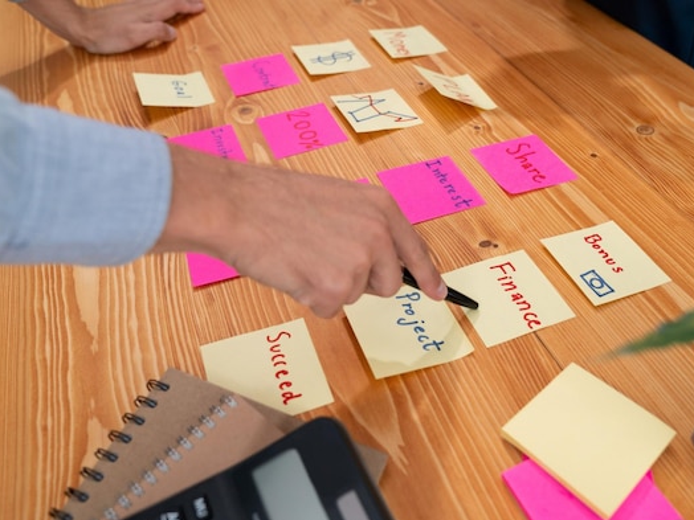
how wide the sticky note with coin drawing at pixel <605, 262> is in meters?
0.062 m
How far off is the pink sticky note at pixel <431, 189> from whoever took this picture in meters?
0.688 m
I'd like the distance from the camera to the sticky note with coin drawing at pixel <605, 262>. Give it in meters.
0.622 m
